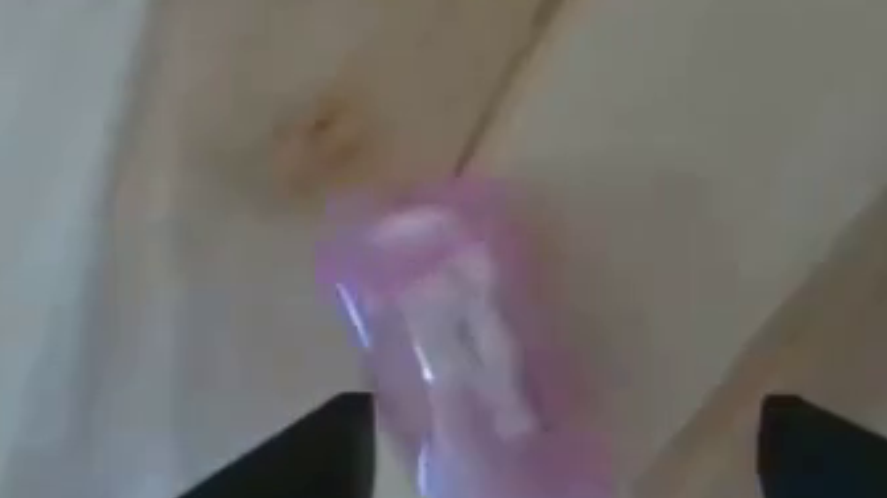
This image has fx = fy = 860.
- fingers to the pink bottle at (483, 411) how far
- 0.015 metres
